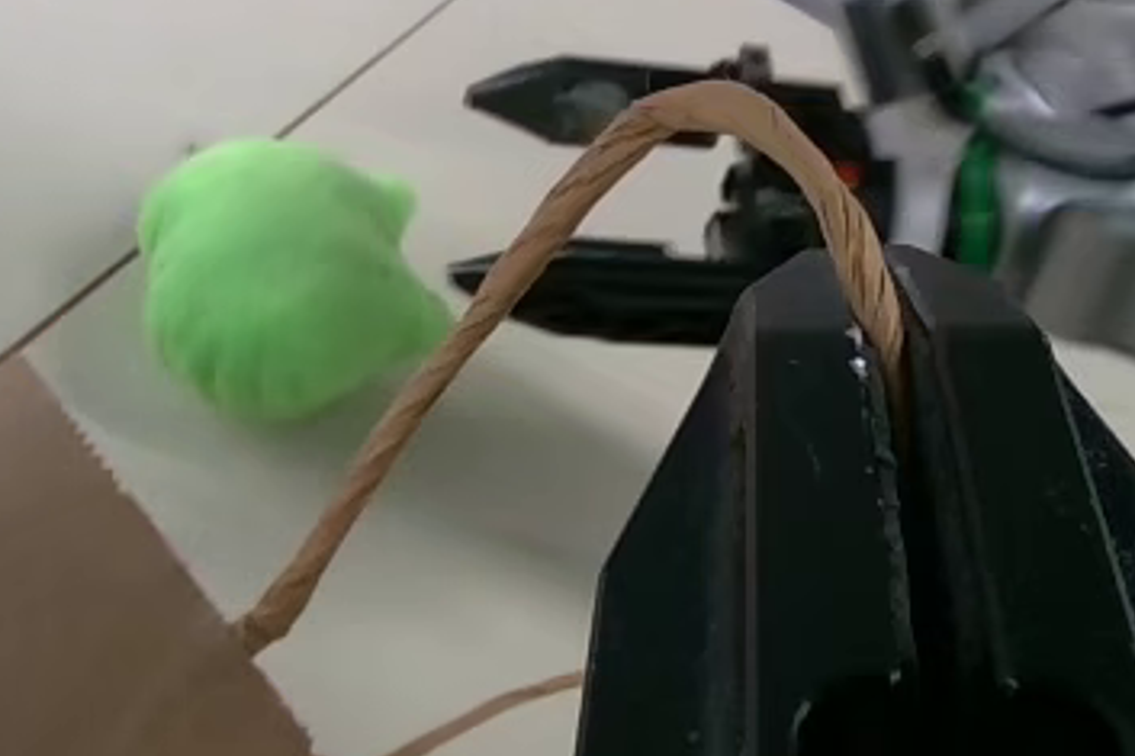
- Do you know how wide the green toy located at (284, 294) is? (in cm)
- approx. 7.2 centimeters
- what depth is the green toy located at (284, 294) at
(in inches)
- approx. 13.2 inches
